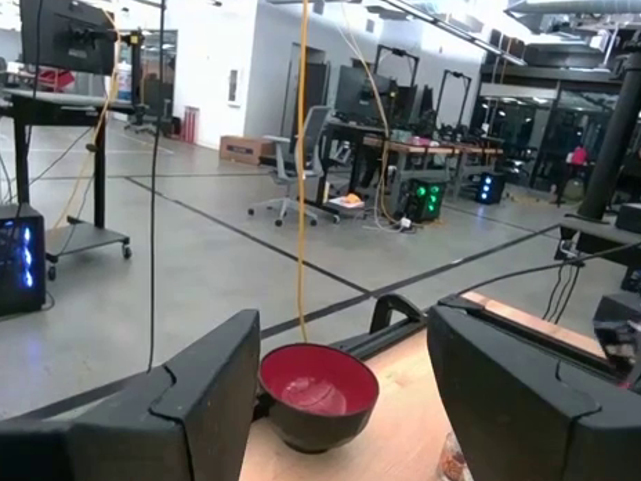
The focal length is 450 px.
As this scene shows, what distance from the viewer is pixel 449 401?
0.310 ft

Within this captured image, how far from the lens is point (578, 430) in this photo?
0.057 meters

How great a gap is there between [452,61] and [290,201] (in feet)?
10.008

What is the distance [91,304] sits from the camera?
87.86 inches

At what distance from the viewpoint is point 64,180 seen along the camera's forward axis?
12.517 ft

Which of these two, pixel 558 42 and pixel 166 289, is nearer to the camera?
pixel 166 289

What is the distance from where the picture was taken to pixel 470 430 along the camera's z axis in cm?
8.5

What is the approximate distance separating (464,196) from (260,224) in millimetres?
3363

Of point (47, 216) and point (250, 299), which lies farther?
point (47, 216)

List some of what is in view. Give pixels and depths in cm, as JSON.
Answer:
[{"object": "red bowl", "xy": [317, 395], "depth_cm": 42.9}]

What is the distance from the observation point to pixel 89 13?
7.402 ft

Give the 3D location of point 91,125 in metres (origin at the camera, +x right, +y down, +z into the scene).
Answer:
(-1.305, -0.658, 2.483)

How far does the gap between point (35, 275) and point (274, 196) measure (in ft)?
10.024

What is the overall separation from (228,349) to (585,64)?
6.479 meters

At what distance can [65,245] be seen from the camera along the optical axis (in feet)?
8.433

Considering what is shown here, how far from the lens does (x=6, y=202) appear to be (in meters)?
2.120

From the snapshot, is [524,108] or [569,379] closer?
[569,379]

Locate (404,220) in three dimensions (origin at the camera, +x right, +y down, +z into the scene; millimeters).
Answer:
(836, -202, 4575)
